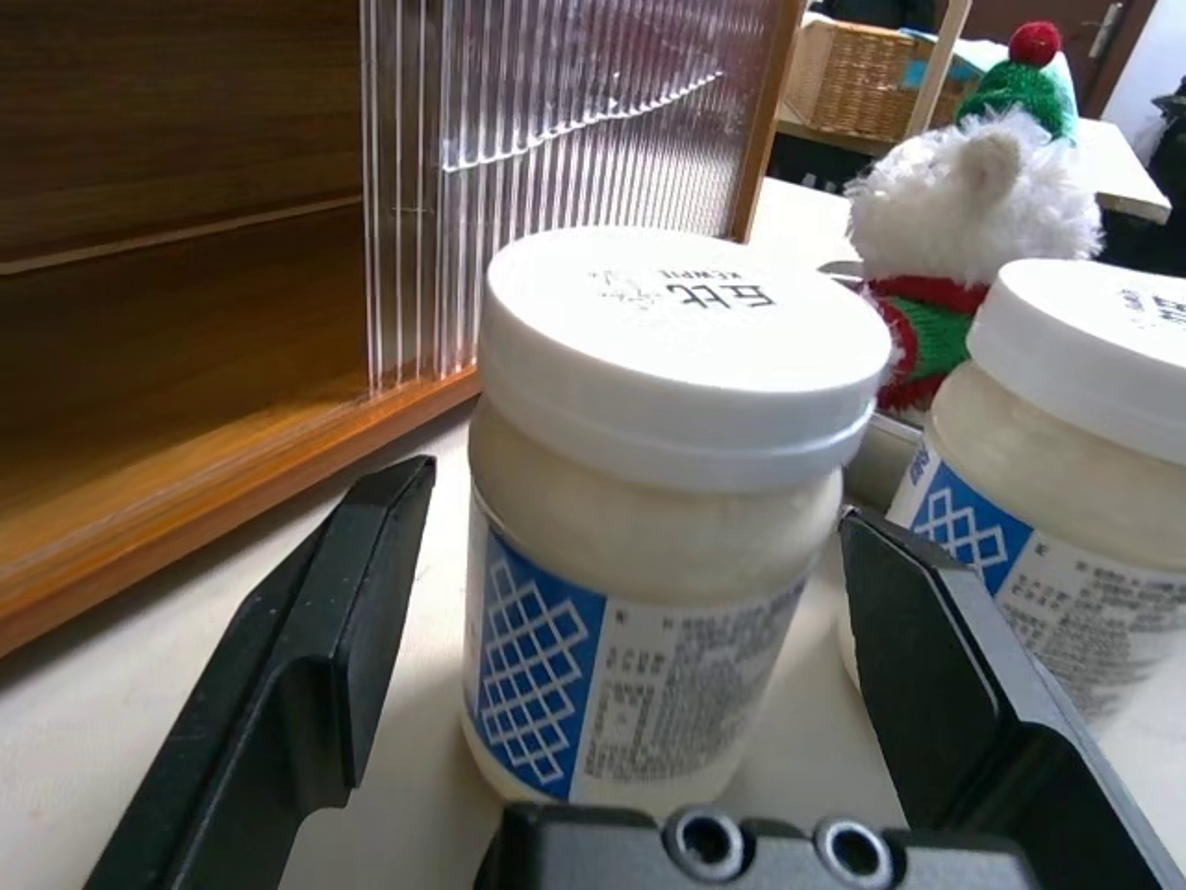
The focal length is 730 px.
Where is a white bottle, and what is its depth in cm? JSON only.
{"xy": [677, 403], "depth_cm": 8.5}
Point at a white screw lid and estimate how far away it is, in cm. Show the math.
Pixel: (669, 360)
Edges: (482, 321), (874, 400)
Apparent size = √((874 − 482)² + (400 − 321)²) = 400 px
Actual size ≈ 5.2 cm
Distance = focal length × actual size ÷ apparent size = 730 × 5.2 ÷ 400 = 9.5 cm
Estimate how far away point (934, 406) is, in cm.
14.9
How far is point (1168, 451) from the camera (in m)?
0.110
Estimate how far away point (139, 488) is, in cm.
18.2
